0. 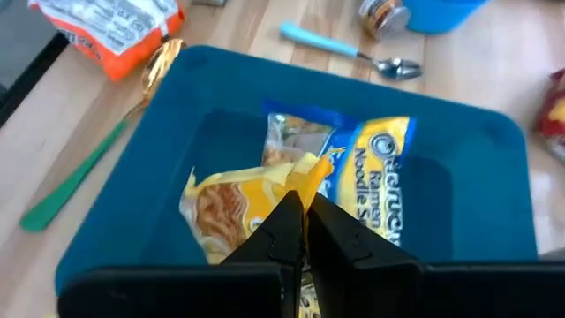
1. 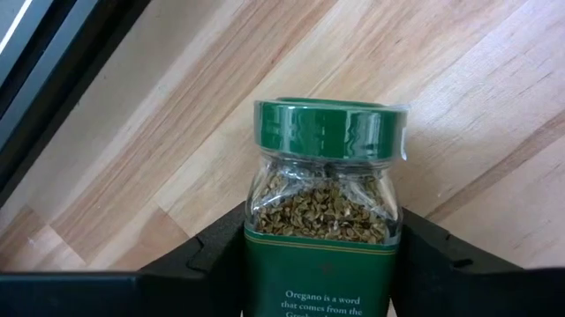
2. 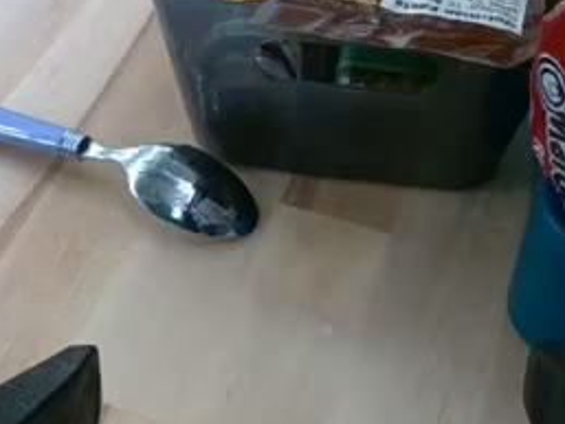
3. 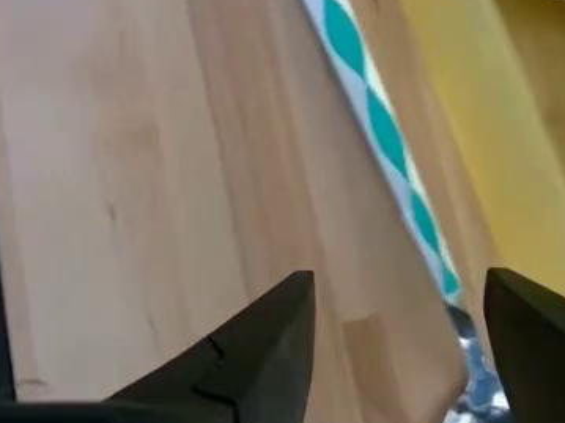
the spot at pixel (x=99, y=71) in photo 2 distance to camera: 0.319 meters
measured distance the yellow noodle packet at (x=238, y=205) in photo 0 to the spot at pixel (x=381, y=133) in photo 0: 0.123 meters
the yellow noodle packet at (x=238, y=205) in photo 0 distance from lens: 0.133 meters
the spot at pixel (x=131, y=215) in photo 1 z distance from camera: 0.132 meters
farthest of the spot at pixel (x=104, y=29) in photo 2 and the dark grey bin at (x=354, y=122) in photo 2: The spot at pixel (x=104, y=29) in photo 2
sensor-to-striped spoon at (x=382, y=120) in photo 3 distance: 0.159 meters
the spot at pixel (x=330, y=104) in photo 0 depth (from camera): 0.227 meters
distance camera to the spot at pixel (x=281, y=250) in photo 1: 0.071 meters
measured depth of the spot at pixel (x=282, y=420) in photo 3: 0.078 meters
